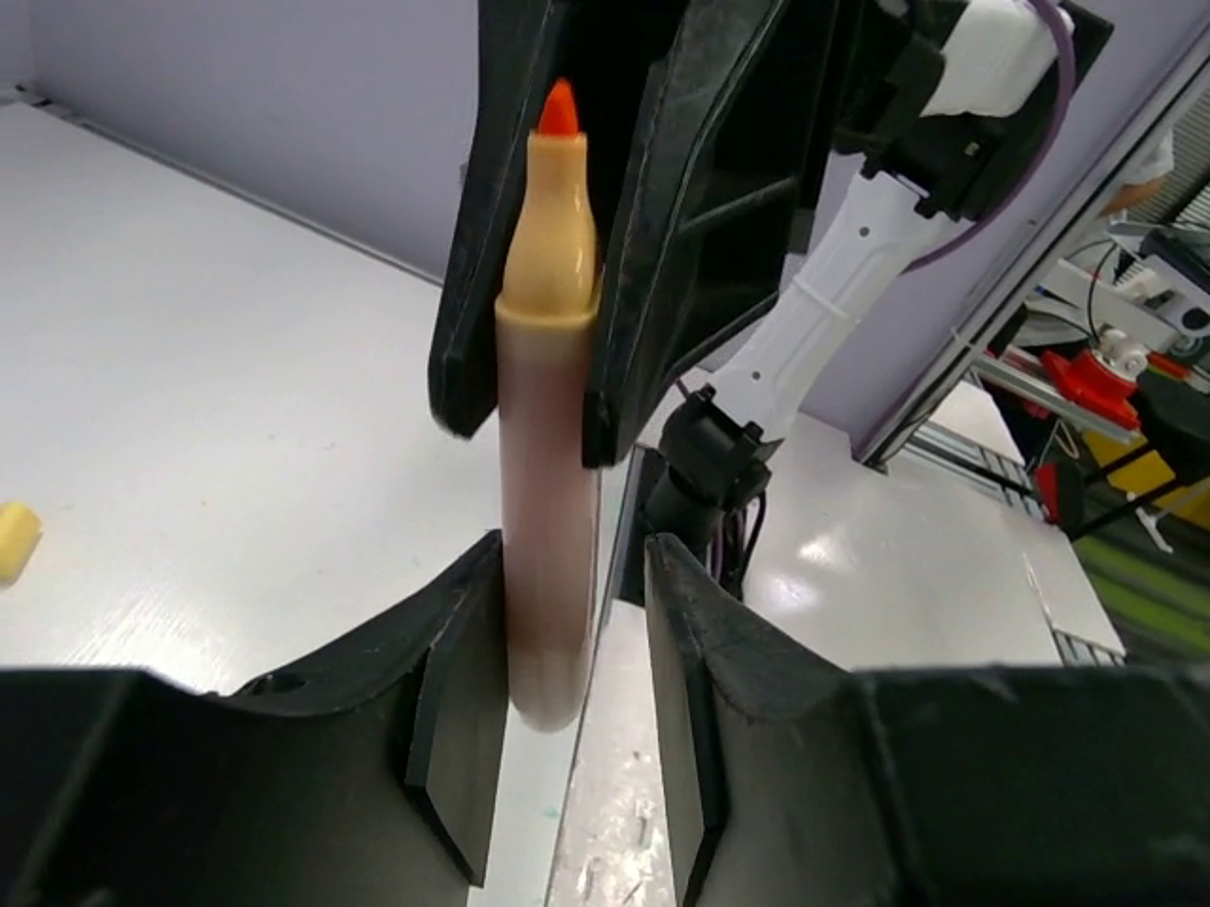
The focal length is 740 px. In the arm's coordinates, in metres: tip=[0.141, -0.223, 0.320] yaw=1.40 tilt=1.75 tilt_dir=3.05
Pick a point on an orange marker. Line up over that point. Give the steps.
Orange marker: pixel (549, 293)
Going straight down, the gripper lands at: (581, 544)
Offset right in the image: about -0.026 m
Offset up in the image: about -0.017 m (as if seen from straight overhead; perspective puts the point's pixel above the landing spot)
Image right, in the arm's axes = (cos(yaw), sin(yaw)) = (cos(1.40), sin(1.40)) = (0.170, 0.985)
Image up, in the arm's axes = (-sin(yaw), cos(yaw)) = (-0.985, 0.170)
Move = offset right * image right + offset up * image up = -0.026 * (0.170, 0.985) + (-0.017) * (-0.985, 0.170) = (0.012, -0.028) m
Goal = tip + move = (0.141, -0.223) + (0.012, -0.028) = (0.153, -0.251) m
Distance to move = sqrt(0.012^2 + (-0.028)^2) = 0.030 m
Lined up already (within 0.02 m)? 0.030 >= 0.02, so no
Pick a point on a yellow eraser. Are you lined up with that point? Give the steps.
Yellow eraser: pixel (19, 520)
Going straight down, the gripper lands at: (581, 544)
Offset right in the image: about -0.238 m
Offset up in the image: about 0.195 m
Image right, in the arm's axes = (cos(yaw), sin(yaw)) = (cos(1.40), sin(1.40)) = (0.170, 0.985)
Image up, in the arm's axes = (-sin(yaw), cos(yaw)) = (-0.985, 0.170)
Move = offset right * image right + offset up * image up = -0.238 * (0.170, 0.985) + 0.195 * (-0.985, 0.170) = (-0.233, -0.201) m
Goal = tip + move = (0.141, -0.223) + (-0.233, -0.201) = (-0.092, -0.424) m
Distance to move = sqrt((-0.233)^2 + (-0.201)^2) = 0.308 m
Lined up (within 0.02 m)? 0.308 >= 0.02, so no
